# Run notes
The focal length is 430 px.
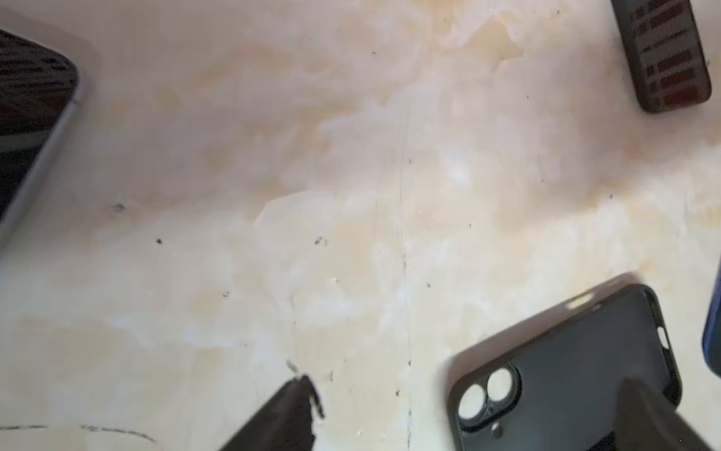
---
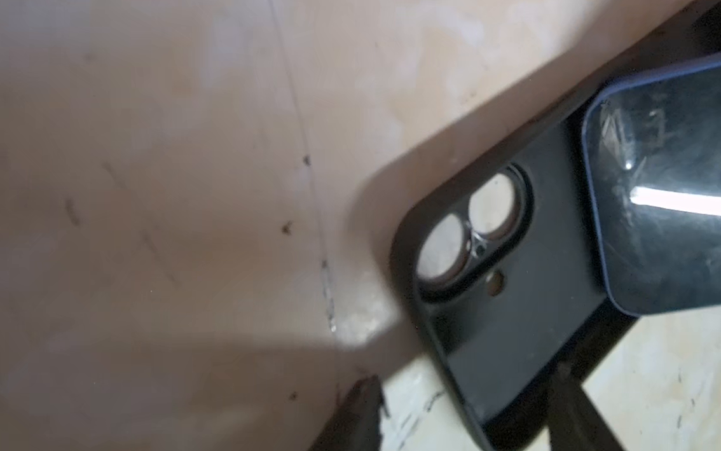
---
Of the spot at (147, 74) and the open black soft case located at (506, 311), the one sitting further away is the open black soft case located at (506, 311).
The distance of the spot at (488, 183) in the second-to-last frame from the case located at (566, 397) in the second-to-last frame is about 119 mm.
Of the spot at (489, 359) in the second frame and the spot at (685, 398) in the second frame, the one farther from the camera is the spot at (685, 398) in the second frame.
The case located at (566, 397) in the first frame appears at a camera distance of 234 mm.
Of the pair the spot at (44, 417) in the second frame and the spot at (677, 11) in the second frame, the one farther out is the spot at (677, 11) in the second frame.
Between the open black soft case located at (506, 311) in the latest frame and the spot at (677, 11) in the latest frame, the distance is 109 mm.
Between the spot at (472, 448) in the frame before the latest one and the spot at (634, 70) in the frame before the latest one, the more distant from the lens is the spot at (634, 70) in the frame before the latest one.
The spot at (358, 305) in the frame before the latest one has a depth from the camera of 215 mm.
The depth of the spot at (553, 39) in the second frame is 102 mm.
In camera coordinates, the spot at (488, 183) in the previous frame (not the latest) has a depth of 232 mm.
